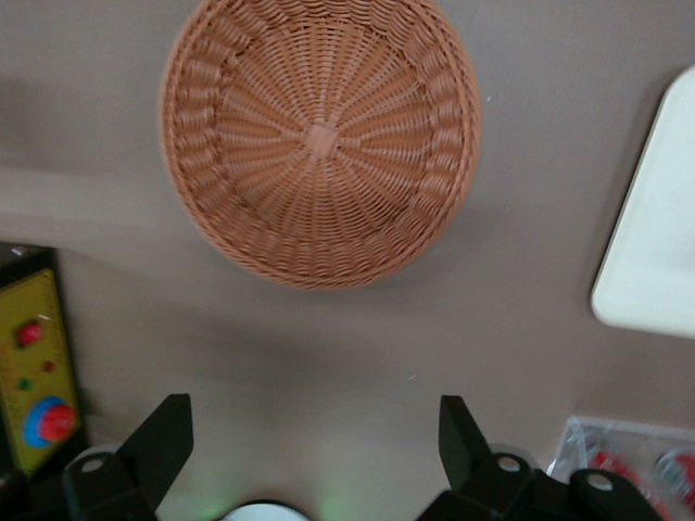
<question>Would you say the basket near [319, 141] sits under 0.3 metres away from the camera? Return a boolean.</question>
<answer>False</answer>
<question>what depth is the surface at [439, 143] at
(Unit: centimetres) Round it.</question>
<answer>40 centimetres</answer>
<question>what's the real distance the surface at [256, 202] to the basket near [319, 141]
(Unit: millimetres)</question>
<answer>94 millimetres</answer>
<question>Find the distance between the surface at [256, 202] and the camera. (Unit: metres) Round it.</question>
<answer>0.45 metres</answer>
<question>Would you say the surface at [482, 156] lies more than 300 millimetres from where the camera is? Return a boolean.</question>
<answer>True</answer>
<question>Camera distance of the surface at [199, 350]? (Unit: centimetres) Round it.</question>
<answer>53 centimetres</answer>
